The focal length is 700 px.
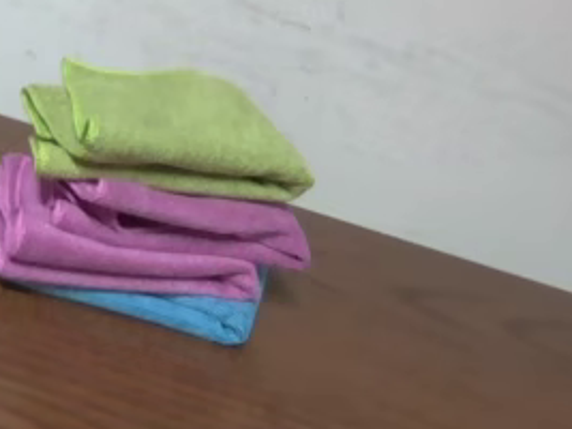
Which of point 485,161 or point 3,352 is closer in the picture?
point 3,352

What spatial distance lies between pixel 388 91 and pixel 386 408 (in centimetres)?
32.1

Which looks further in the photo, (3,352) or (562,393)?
(562,393)

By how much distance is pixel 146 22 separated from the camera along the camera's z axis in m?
0.618

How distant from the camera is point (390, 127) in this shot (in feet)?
2.152

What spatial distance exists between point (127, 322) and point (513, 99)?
1.372 feet

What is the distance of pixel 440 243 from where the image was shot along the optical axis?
69.7 cm

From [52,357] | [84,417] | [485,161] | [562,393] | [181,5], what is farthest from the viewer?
[485,161]

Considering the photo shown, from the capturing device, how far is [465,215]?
68.7 cm

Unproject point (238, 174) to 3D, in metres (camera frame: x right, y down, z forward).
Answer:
(-0.028, -0.022, 0.408)

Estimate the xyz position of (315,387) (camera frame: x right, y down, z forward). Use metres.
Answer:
(0.017, 0.103, 0.412)

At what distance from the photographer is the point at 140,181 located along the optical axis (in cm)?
38.2

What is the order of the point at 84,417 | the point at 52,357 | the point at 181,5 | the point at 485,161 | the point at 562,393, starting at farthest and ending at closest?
the point at 485,161
the point at 181,5
the point at 562,393
the point at 52,357
the point at 84,417

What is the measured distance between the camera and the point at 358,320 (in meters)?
0.498

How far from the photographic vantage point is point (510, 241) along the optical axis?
698mm

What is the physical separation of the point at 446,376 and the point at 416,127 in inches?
10.30

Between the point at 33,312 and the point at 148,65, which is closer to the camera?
the point at 33,312

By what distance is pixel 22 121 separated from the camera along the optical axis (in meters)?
0.605

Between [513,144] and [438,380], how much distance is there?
0.284m

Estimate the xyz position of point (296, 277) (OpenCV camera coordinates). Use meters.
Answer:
(0.007, 0.048, 0.523)

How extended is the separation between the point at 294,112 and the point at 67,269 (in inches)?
12.61

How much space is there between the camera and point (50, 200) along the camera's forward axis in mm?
390

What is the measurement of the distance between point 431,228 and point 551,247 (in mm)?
118
